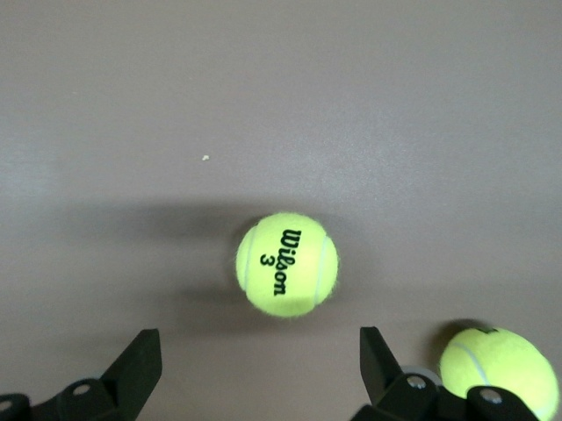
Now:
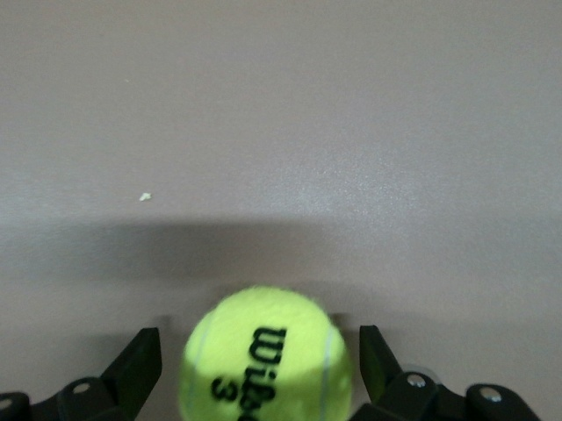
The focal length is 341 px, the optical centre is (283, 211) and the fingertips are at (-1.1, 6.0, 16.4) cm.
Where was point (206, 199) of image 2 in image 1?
[246, 159]
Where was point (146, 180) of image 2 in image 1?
[205, 146]
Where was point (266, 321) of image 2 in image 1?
[289, 227]
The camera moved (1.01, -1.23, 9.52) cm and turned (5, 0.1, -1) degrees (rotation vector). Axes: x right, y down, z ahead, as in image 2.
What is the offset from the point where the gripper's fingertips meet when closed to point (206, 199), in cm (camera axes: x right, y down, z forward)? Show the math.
Same point in image 1: (246, 159)
Lens distortion: small
Without the rotation = (246, 159) rotated by (-5, -0.1, 1) degrees = (246, 188)
Disparity in x = 246 - 206 = 40 px
Pixels from centre = 246 - 283 = -37 px
Depth = (focal length * move right - pixels from centre * move ahead) / disparity = (341 * 1.01 - (-37) * 9.52) / 40 = (344.41 - (-352.24)) / 40 = 696.65 / 40 = 17.4 cm
Right of the camera = (x - centre x) * depth / focal length = (206 - 283) * 17.4 / 341 = -3.9 cm
Down from the camera = (y - centre y) * depth / focal length = (199 - 211) * 17.4 / 341 = -0.6 cm
From the fingertips = (right, down, depth) - fingertips = (-3.9, -0.6, 17.4) - (-1.1, 6.0, 16.4) = (-2.8, -6.6, 1.0) cm
Between the fingers? no
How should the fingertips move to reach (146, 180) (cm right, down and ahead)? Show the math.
Same point in image 1: (205, 146)
Lens distortion: small
Without the rotation = (205, 146) rotated by (-5, -0.1, 1) degrees = (206, 175)
Disparity in x = 206 - 146 = 60 px
Pixels from centre = 206 - 283 = -77 px
Depth = (focal length * move right - pixels from centre * move ahead) / disparity = (341 * 1.01 - (-77) * 9.52) / 60 = (344.41 - (-733.04)) / 60 = 1077.45 / 60 = 18.0 cm
Right of the camera = (x - centre x) * depth / focal length = (146 - 283) * 18.0 / 341 = -7.2 cm
Down from the camera = (y - centre y) * depth / focal length = (180 - 211) * 18.0 / 341 = -1.6 cm
From the fingertips = (right, down, depth) - fingertips = (-7.2, -1.6, 18.0) - (-1.1, 6.0, 16.4) = (-6.1, -7.6, 1.6) cm
Between the fingers? no
